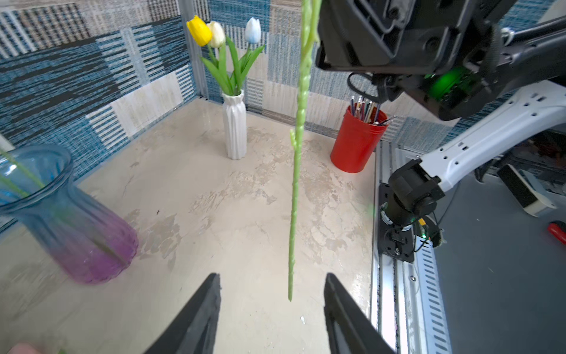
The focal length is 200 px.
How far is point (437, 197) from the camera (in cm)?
37.3
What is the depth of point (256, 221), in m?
0.459
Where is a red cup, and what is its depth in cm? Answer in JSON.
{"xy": [358, 138], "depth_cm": 50.8}
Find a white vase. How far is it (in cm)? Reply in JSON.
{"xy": [233, 106], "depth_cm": 47.4}
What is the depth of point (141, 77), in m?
0.607
